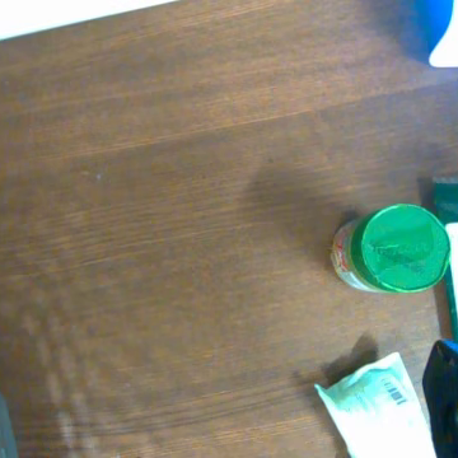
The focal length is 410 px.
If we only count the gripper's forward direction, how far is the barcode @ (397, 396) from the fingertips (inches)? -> Approx. 6.8 in.
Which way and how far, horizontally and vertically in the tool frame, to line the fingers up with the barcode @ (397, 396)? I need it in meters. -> Shift 0.170 m right and 0.201 m down.
